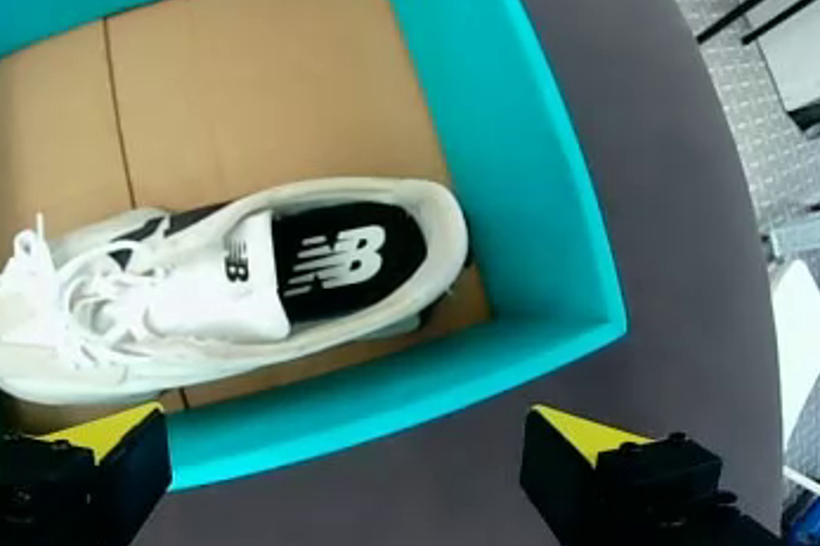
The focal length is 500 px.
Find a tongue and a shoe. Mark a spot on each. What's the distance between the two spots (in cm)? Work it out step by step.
Tongue: at (216, 296), depth ≈ 20.3 cm
Shoe: at (154, 301), depth ≈ 21.0 cm
Offset in the image plane ≈ 3.1 cm
Depth offset = 21.0 − 20.3 = 0.7 cm
Total distance = √(offset in the image plane² + depth offset²) = √(3.1² + 0.7²) = 3.2 cm
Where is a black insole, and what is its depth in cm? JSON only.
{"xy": [343, 256], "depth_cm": 27.2}
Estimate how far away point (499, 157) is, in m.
0.26
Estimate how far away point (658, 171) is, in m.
0.36
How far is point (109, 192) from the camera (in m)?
0.30
